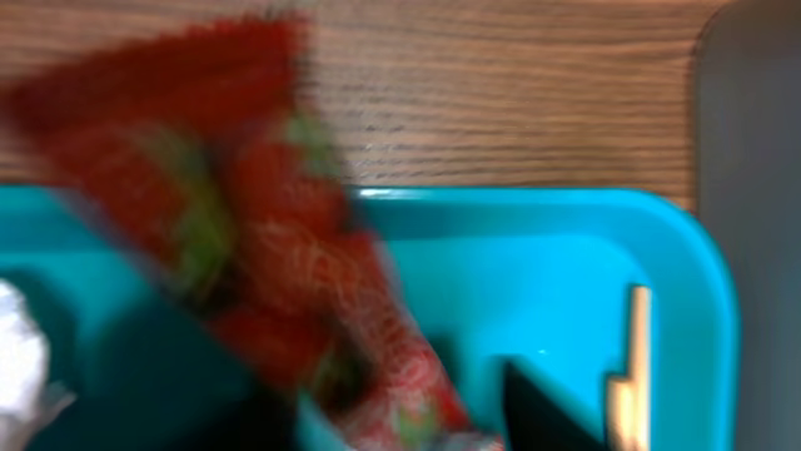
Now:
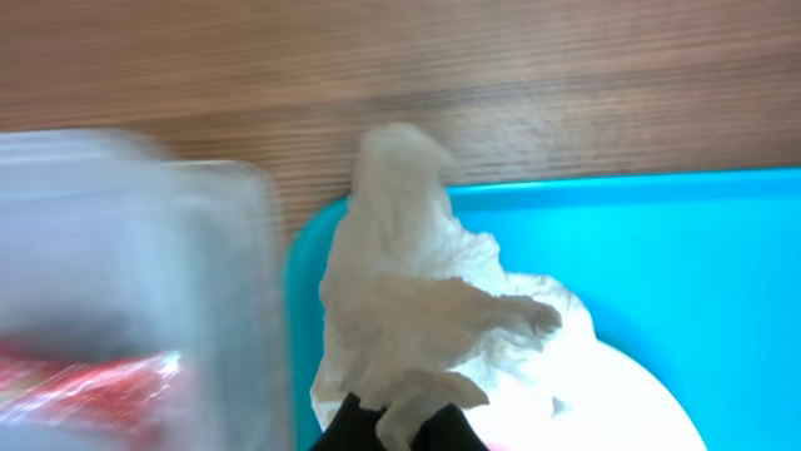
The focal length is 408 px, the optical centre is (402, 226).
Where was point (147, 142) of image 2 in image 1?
out of view
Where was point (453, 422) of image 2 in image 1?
on the gripper
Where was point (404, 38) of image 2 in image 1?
out of view
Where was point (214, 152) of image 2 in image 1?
out of view
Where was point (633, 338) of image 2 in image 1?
out of view
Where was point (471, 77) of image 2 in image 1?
out of view
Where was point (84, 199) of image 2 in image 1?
out of view
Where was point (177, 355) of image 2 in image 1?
out of view
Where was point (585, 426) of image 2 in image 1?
out of view
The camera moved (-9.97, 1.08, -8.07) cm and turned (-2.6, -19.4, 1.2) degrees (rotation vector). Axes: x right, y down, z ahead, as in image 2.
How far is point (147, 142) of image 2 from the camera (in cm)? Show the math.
Match in image 1: out of view, so can't triangulate
Depth ≈ 20.8 cm
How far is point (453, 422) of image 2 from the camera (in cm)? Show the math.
Match in image 1: it moves with the camera, so can't triangulate
Depth ≈ 6.2 cm
